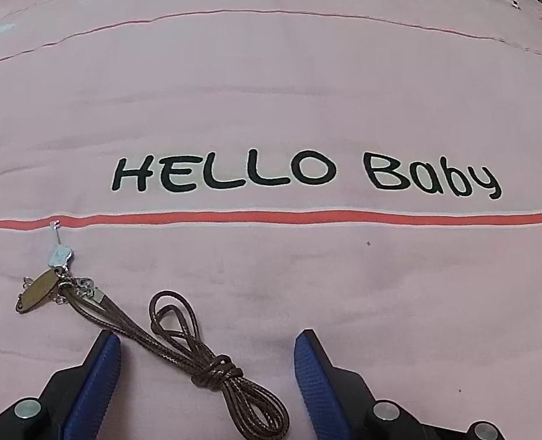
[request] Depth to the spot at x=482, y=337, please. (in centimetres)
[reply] About 11.5cm
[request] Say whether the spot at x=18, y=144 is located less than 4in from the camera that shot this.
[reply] No
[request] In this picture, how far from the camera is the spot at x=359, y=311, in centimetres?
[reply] About 12.0cm
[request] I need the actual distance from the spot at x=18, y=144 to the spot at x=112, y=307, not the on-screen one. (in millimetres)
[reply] About 142mm
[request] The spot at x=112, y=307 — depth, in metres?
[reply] About 0.115m
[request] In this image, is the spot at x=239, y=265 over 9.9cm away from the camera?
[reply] Yes
